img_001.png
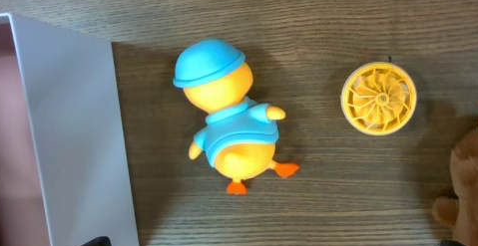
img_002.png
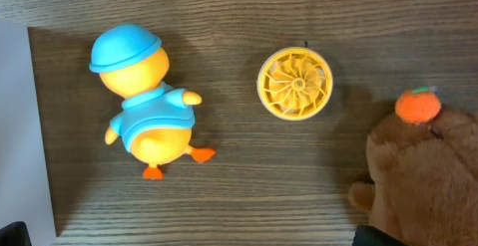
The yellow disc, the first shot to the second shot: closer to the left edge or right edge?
left edge

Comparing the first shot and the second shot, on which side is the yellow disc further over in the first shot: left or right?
right

